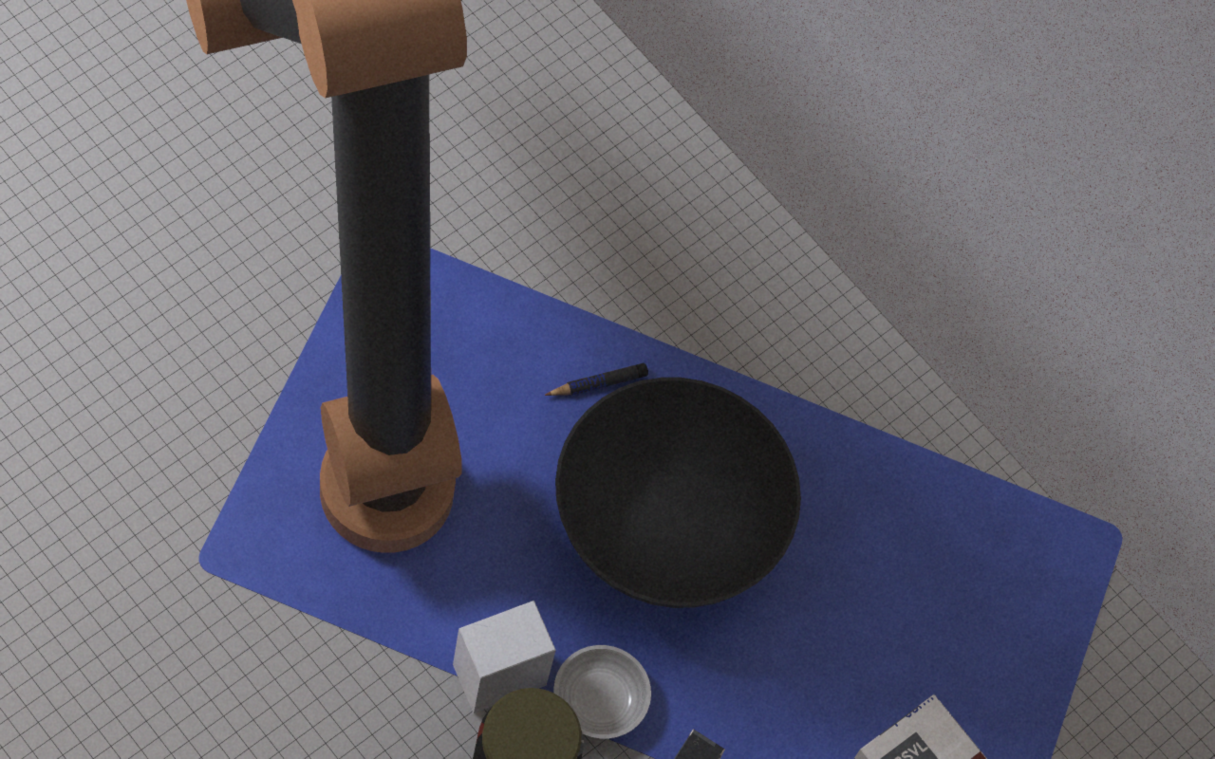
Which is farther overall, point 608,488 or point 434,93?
point 434,93

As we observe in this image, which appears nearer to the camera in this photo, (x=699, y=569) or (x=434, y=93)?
(x=699, y=569)

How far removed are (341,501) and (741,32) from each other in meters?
1.269

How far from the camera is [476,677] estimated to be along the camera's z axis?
77.61 inches

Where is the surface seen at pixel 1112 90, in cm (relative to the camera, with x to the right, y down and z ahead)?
(62.1, -35.5, 317.7)

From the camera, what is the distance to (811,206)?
306.1cm

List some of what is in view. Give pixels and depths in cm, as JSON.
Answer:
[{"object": "box", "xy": [503, 656], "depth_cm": 196.4}]

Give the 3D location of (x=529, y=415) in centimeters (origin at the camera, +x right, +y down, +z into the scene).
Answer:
(-6.5, 3.0, 214.7)

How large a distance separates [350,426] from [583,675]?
279 millimetres

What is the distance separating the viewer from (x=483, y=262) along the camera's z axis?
2.205 metres

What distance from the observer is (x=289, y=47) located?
2273 mm

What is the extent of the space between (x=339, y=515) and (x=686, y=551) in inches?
11.18

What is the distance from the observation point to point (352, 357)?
188.1cm

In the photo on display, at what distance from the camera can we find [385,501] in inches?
80.29

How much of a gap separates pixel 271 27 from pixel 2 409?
564 millimetres

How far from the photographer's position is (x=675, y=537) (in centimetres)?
211.1

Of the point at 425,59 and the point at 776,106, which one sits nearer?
the point at 425,59

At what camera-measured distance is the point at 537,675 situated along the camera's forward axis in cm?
201.1
